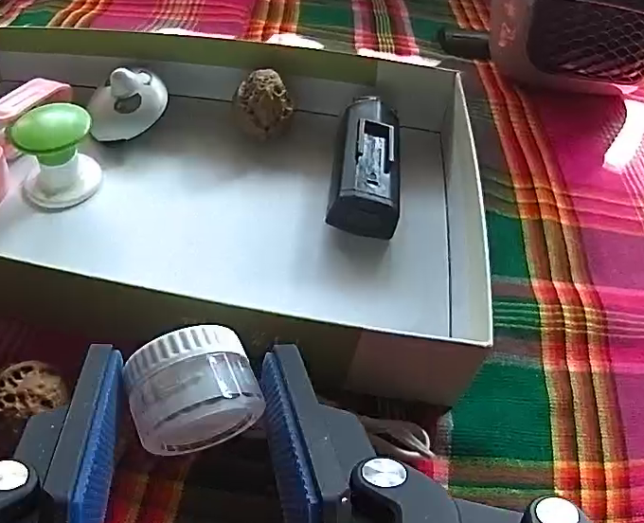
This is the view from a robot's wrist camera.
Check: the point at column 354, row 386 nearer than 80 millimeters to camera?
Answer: No.
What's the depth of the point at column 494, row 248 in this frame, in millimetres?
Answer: Around 231 millimeters.
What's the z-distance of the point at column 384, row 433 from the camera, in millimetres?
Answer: Around 163 millimeters.
